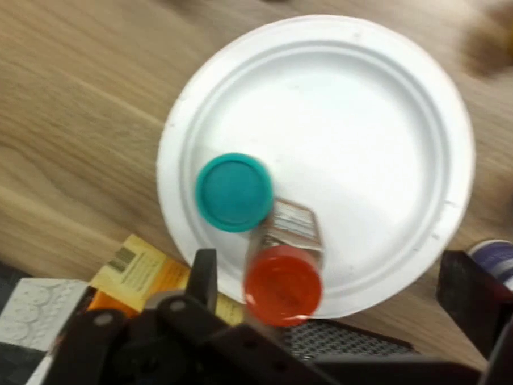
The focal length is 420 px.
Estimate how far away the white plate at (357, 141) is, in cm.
29.5
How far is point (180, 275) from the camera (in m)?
0.326
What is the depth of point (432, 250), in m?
0.307
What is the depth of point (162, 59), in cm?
29.5
